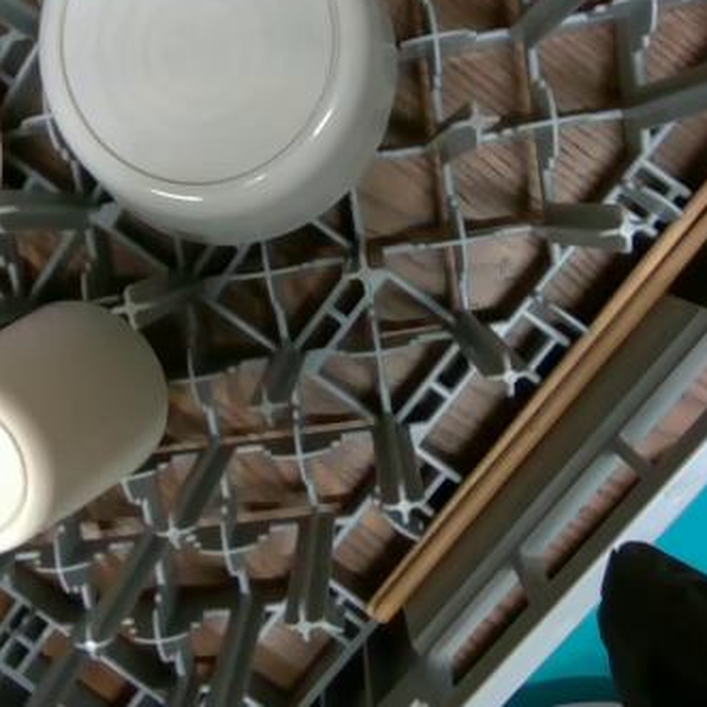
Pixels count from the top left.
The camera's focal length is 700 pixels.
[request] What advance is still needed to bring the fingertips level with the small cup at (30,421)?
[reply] About 9.8 centimeters
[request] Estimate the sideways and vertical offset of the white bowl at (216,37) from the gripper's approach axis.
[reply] Left: 1.6 centimeters, up: 5.9 centimeters
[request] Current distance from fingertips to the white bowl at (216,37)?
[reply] About 15.6 centimeters
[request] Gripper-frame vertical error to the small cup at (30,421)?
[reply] Down: 4.2 centimeters
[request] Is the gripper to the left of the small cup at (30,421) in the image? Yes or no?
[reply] No
